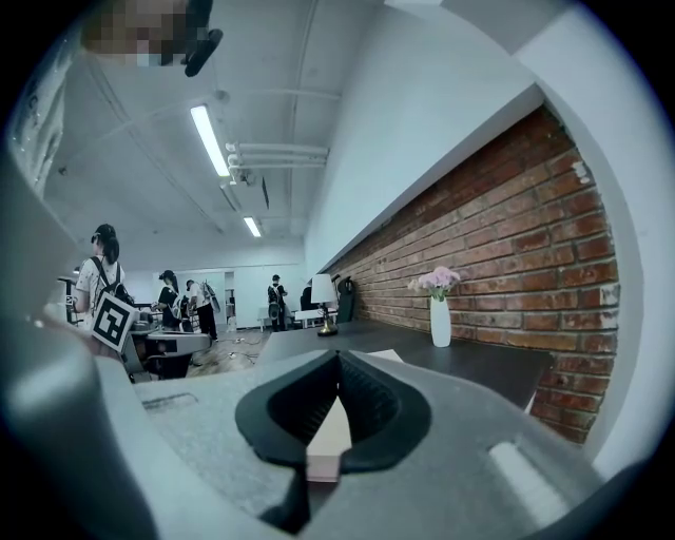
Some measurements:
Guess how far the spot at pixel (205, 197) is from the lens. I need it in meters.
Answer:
Maybe 2.872 meters.
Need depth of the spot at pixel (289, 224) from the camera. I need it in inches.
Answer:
Depth: 180.9 inches.
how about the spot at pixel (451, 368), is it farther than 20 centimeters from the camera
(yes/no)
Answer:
yes
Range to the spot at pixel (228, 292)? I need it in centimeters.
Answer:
It's about 451.5 centimeters away.
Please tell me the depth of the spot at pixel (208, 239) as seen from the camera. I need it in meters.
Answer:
Close to 4.549 meters.
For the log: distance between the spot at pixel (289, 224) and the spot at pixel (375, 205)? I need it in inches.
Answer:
They're about 164.5 inches apart.
